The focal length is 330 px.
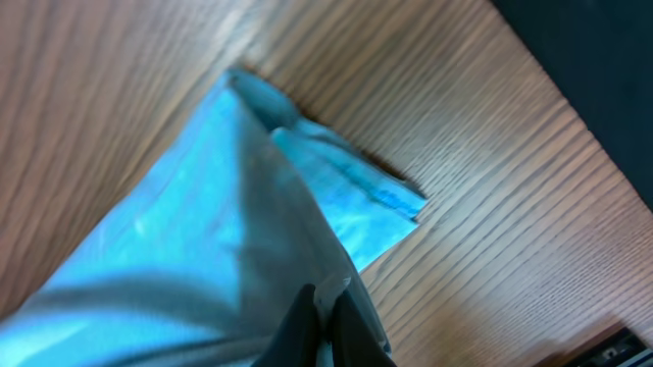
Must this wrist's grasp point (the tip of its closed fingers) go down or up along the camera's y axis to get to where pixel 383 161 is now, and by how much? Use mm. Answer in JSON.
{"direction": "up", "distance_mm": 47}

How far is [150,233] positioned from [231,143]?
0.082 metres

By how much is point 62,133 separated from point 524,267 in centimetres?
30.3

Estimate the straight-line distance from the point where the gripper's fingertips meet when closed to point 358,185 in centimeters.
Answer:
11.1

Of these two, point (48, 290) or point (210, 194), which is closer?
point (210, 194)

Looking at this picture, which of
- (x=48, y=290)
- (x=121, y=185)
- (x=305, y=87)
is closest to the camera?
(x=305, y=87)

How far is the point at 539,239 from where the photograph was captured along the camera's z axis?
0.729 feet

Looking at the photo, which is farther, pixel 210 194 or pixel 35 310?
pixel 35 310

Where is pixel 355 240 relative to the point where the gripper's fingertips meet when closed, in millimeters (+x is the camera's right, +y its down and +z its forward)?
(21, 2, 118)

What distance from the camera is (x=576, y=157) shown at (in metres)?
0.197

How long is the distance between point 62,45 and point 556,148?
0.272m

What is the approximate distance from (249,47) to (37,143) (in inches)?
5.15

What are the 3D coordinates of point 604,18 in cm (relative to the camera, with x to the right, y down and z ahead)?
(13.9, -8.1, 16.3)

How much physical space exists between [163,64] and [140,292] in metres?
0.153

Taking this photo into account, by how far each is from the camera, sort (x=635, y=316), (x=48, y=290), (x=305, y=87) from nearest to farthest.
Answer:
(x=305, y=87)
(x=48, y=290)
(x=635, y=316)

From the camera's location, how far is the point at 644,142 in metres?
0.192

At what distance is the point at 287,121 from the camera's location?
18.0 cm

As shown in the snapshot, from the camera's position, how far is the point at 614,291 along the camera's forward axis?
0.808ft

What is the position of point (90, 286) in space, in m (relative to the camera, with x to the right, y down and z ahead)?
(-0.159, 0.072, 0.223)

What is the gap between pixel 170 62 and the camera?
0.166 m

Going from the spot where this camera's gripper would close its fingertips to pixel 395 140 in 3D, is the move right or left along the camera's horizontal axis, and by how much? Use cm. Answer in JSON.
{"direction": "right", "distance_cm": 4.1}

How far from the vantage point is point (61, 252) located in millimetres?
213

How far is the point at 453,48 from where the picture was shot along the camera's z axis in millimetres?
168

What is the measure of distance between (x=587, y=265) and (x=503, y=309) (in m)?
0.065

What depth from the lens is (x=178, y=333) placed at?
23.2cm

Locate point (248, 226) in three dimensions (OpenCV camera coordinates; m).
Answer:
(-0.045, 0.027, 0.198)

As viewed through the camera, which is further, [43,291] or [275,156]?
[43,291]
